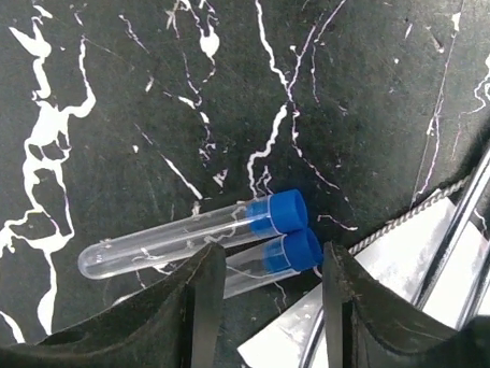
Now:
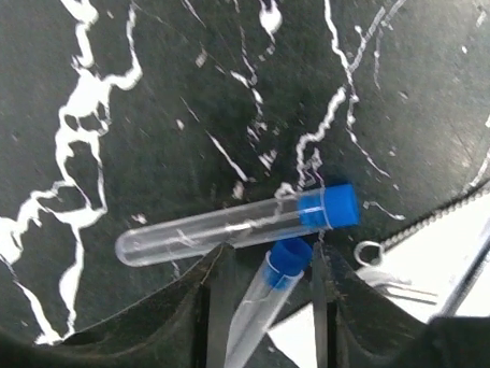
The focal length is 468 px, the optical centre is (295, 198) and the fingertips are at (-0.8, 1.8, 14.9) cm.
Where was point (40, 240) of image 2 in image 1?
[15, 266]
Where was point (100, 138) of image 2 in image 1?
[62, 165]
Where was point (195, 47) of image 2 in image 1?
[142, 75]
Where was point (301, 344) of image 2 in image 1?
[275, 361]
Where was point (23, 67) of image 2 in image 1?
out of view
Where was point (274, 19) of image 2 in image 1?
[213, 43]
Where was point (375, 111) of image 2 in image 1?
[318, 125]
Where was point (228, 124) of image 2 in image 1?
[180, 146]
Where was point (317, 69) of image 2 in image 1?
[258, 88]
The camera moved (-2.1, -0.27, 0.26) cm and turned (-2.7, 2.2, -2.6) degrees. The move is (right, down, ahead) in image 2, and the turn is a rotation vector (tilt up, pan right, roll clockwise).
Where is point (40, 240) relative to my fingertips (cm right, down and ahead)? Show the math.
Match in image 1: (15, 266)
Lens distortion: small
Without the rotation = (15, 266) rotated by (2.7, -2.2, 2.6) degrees = (-11, 232)
Shift in x = -11 − 40 = -51 px
Pixels from centre = -11 − 295 = -306 px
Depth = (focal length × move right − pixels from centre × move ahead) / shift = (468 × (-2.1) − (-306) × 0.26) / (-51) = (-982.8 − (-79.56)) / (-51) = -903.24 / (-51) = 17.7 cm
Right of the camera = (x − centre x) × depth / focal length = (40 − 295) × 17.7 / 468 = -9.6 cm
Down from the camera = (y − centre y) × depth / focal length = (240 − 198) × 17.7 / 468 = 1.6 cm
From the fingertips = (right, down, depth) − fingertips = (-9.6, 1.6, 17.7) − (-0.8, 1.8, 14.9) = (-8.8, -0.2, 2.8) cm
If I closed now, would that point be between the fingertips? no
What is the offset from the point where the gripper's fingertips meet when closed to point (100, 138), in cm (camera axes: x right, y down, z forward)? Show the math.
Match in image 1: (62, 165)
Lens distortion: small
Without the rotation = (62, 165) rotated by (2.7, -2.2, 2.6) degrees = (40, 131)
Shift in x = 40 − 100 = -60 px
Pixels from centre = 40 − 295 = -255 px
Depth = (focal length × move right − pixels from centre × move ahead) / shift = (468 × (-2.1) − (-255) × 0.26) / (-60) = (-982.8 − (-66.3)) / (-60) = -916.5 / (-60) = 15.3 cm
Right of the camera = (x − centre x) × depth / focal length = (100 − 295) × 15.3 / 468 = -6.4 cm
Down from the camera = (y − centre y) × depth / focal length = (138 − 198) × 15.3 / 468 = -2.0 cm
From the fingertips = (right, down, depth) − fingertips = (-6.4, -2.0, 15.3) − (-0.8, 1.8, 14.9) = (-5.6, -3.8, 0.4) cm
If I closed now, would that point be between the fingertips? no
